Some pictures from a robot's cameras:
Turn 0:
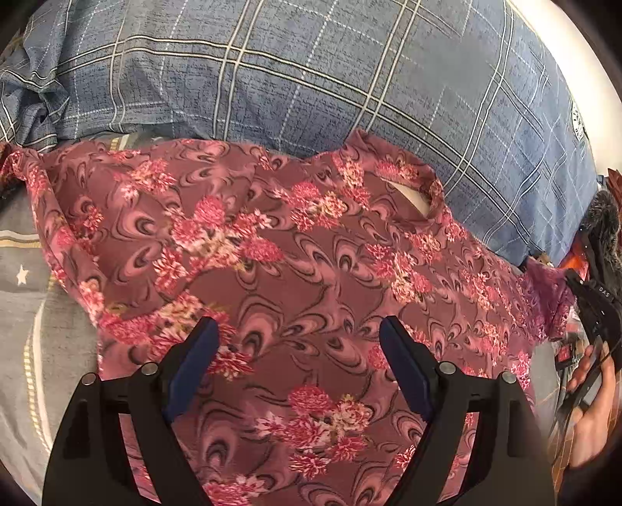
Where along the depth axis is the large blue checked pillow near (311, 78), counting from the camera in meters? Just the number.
0.183

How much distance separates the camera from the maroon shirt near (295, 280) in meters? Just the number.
0.151

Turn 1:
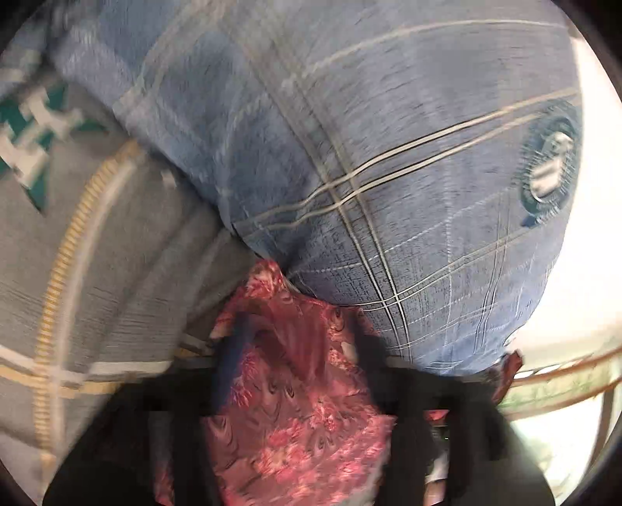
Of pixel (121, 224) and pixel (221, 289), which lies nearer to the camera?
pixel (121, 224)

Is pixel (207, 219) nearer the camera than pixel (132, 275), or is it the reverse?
pixel (132, 275)

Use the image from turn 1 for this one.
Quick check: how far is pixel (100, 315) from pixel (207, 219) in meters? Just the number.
0.080

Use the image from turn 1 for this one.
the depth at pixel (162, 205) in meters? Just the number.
0.104

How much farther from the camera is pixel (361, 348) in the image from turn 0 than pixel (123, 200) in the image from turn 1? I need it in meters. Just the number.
0.055

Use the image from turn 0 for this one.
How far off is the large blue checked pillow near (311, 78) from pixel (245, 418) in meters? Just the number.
0.268

